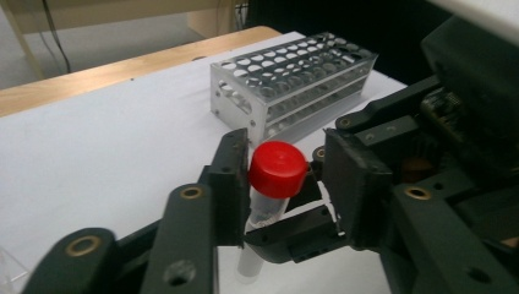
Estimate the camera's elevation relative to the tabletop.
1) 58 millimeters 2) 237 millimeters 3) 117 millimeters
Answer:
2)
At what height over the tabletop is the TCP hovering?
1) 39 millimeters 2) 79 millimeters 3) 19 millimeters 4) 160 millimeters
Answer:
4)
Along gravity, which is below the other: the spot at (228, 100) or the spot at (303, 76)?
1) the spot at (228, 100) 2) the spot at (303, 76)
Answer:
1)
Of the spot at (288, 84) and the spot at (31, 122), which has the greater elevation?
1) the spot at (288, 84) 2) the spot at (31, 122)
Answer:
1)
